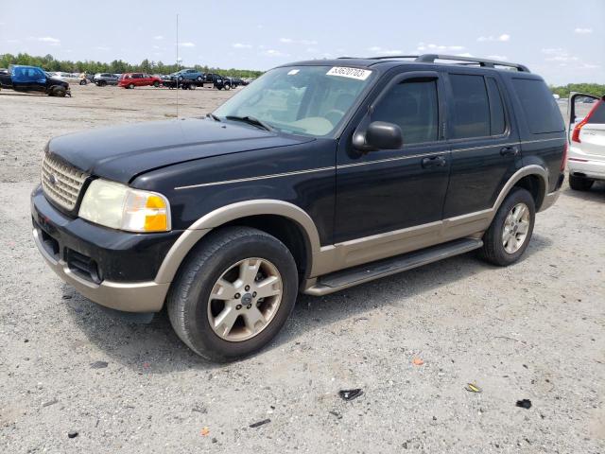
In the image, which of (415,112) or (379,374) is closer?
(379,374)

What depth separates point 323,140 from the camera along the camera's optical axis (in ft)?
11.6

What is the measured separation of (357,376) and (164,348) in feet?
4.17

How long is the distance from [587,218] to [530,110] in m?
3.16

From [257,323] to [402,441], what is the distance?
1.16 metres

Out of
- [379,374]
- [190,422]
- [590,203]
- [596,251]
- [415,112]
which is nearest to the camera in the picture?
[190,422]

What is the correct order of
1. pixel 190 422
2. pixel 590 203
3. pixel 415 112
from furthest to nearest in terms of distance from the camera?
pixel 590 203
pixel 415 112
pixel 190 422

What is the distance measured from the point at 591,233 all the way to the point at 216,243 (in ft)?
18.8

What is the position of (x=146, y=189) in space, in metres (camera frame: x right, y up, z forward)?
(-0.83, 0.20, 2.79)

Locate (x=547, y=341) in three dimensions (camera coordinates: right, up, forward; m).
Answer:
(1.79, -0.84, 3.80)

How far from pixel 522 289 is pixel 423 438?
2.55 meters

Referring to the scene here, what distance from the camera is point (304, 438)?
265cm

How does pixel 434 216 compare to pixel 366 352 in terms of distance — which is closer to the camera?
pixel 366 352

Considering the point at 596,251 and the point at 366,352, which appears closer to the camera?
the point at 366,352

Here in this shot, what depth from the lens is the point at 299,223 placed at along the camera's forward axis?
3.40m

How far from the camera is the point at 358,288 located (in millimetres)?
4551

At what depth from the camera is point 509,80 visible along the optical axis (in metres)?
5.08

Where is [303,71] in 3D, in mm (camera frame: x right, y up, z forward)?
(12, 1298, 4344)

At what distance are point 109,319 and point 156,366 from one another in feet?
2.43

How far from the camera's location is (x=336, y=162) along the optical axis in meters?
3.53

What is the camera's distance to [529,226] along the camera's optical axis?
5500mm

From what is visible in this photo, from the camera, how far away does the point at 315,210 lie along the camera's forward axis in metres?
3.47

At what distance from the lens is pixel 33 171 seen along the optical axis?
812 centimetres
